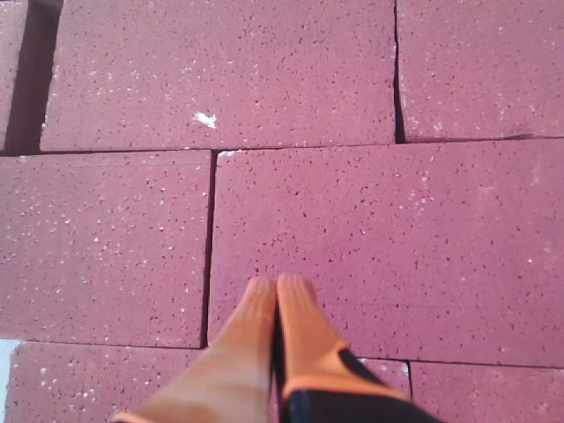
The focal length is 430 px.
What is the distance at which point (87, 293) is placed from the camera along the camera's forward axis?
0.885 feet

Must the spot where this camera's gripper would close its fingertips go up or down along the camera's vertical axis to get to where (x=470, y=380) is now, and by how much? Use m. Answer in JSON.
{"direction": "down", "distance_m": 0.063}

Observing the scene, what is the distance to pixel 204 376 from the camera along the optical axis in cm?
7.0

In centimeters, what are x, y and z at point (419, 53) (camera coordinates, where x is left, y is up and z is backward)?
(-8.3, 8.4, -26.3)

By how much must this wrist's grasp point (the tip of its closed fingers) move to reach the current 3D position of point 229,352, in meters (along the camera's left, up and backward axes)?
(0.009, 0.003, 0.042)

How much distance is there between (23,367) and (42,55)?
0.692 feet

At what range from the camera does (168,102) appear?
28.8 cm

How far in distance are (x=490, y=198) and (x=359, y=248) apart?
0.247ft

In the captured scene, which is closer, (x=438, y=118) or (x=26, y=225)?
(x=438, y=118)

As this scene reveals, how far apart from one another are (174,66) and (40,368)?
20.6 cm

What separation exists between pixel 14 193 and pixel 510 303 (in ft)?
1.02

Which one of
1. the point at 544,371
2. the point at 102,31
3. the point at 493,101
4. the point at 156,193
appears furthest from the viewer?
the point at 102,31

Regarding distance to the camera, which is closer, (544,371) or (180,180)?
(544,371)

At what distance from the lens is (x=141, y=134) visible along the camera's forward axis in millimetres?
286

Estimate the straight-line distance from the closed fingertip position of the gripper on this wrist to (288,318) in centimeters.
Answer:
2.9

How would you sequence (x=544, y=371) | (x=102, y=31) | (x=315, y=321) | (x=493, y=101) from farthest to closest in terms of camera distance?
(x=102, y=31) → (x=493, y=101) → (x=544, y=371) → (x=315, y=321)

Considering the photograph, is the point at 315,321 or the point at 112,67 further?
the point at 112,67

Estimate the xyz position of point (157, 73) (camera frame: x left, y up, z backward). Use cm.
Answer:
(8.3, 8.0, -29.4)

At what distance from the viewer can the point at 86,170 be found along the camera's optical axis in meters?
0.29

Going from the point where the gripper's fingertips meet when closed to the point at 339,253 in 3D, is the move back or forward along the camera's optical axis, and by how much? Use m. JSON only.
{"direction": "forward", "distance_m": 0.126}

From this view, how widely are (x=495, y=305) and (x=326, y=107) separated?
14.4 centimetres

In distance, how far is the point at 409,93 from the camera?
0.26 metres

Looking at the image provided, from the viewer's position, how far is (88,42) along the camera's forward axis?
0.31 meters

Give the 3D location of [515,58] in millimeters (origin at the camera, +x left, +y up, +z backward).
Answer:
(-135, 77, -252)

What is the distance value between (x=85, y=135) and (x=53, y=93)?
4.2 centimetres

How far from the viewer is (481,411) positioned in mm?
218

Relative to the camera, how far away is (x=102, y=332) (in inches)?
10.34
